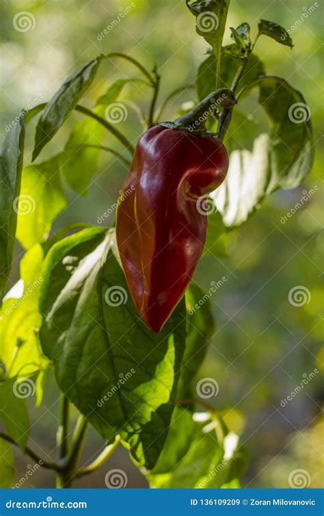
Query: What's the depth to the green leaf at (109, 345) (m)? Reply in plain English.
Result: Estimated at 0.526 meters.
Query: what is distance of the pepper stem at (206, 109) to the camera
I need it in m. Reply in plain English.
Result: 0.472 meters from the camera.
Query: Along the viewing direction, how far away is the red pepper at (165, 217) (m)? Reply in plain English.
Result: About 0.474 meters.
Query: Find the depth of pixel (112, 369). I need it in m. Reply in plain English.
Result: Somewhere near 0.522 meters.
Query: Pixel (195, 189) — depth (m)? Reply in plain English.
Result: Somewhere near 0.483 meters.
